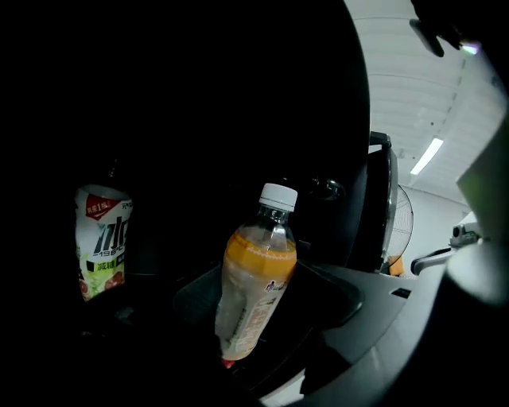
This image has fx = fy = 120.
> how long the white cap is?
2.7cm
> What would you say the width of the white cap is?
1.7cm
